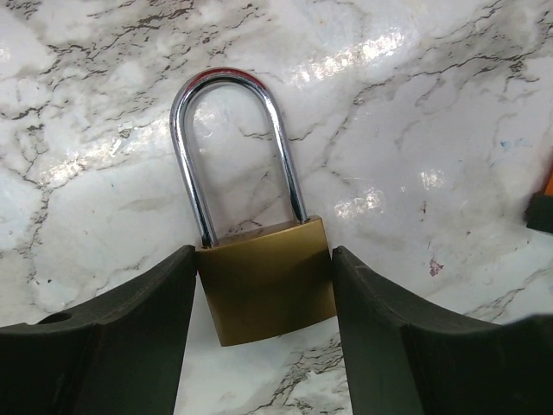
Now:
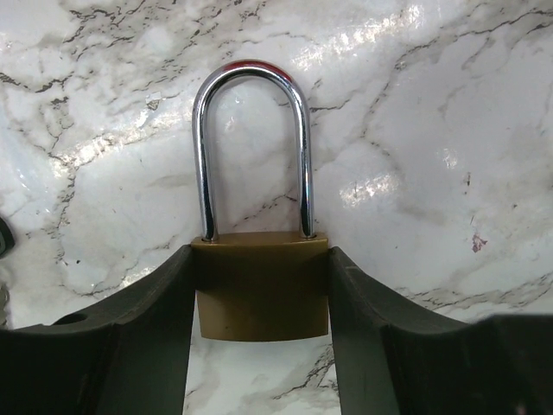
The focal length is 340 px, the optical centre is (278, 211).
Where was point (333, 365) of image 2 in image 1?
[298, 383]
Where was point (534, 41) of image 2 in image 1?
[480, 82]
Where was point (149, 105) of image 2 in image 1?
[121, 133]
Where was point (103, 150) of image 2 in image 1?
[76, 175]
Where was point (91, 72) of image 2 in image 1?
[66, 101]
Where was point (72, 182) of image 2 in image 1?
[45, 205]
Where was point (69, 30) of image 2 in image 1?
[46, 63]
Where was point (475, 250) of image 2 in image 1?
[433, 274]
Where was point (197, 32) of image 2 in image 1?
[167, 67]
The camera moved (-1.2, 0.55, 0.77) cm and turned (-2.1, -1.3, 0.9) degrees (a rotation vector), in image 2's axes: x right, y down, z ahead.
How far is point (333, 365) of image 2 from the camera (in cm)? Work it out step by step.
In image 1: (298, 383)
Lens distortion: small
Corrected for the turn = (298, 383) rotated by (2.1, 1.3, -0.9) degrees = (308, 368)
Shift in x = 308 - 333 = -25 px
Pixels from centre = 308 - 278 = 30 px
Depth = (focal length * move right - pixels from centre * move ahead) / shift = (340 * (-1.2) - 30 * 0.77) / (-25) = (-408 - 23.1) / (-25) = -431.1 / (-25) = 17.2 cm
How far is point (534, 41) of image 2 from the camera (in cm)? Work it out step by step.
In image 1: (480, 82)
Lens distortion: small
Corrected for the turn = (480, 82) rotated by (2.1, 1.3, -0.9) degrees = (492, 62)
Shift in x = 492 - 534 = -42 px
Pixels from centre = 492 - 278 = 214 px
Depth = (focal length * move right - pixels from centre * move ahead) / shift = (340 * (-1.2) - 214 * 0.77) / (-42) = (-408 - 164.78) / (-42) = -572.78 / (-42) = 13.6 cm
